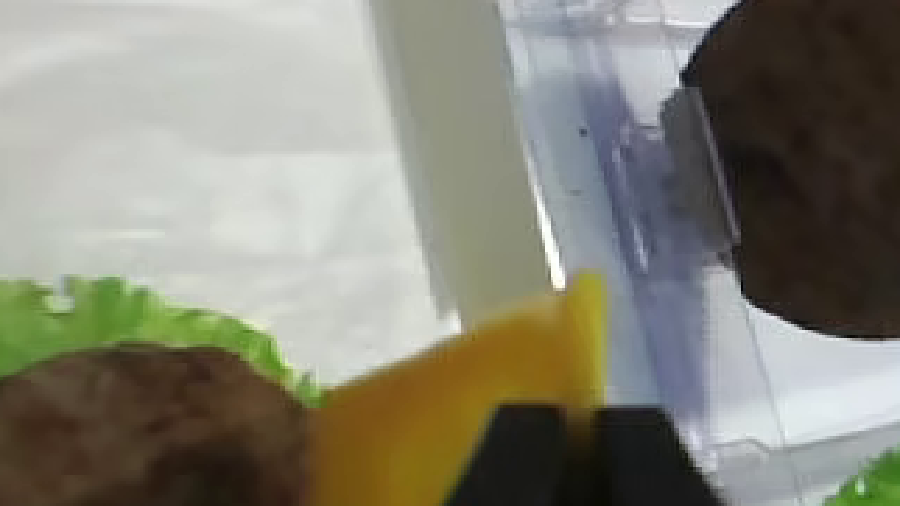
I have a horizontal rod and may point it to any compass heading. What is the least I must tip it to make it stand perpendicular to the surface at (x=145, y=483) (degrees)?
85
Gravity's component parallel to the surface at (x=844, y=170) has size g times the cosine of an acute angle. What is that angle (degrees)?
2
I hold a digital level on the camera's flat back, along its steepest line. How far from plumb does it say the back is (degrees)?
49
